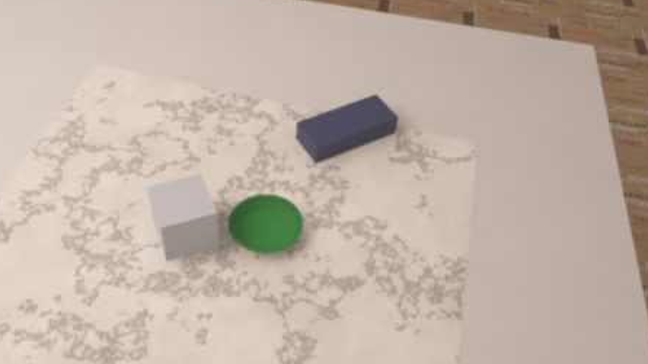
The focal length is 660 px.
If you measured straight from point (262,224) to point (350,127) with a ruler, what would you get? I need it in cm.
15.7
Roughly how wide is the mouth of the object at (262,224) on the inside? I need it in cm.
6.7
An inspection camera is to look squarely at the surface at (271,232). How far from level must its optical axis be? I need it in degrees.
90
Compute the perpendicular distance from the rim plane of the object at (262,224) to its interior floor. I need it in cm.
1.0
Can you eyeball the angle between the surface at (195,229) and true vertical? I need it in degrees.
0
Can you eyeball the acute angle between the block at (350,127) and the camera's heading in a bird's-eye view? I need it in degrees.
54
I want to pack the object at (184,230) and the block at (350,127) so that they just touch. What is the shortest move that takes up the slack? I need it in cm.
13.5
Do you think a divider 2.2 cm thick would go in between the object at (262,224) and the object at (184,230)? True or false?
False
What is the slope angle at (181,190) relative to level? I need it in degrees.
0
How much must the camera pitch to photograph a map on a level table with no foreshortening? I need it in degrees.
42
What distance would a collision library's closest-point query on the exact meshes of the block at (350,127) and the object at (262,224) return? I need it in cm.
7.1
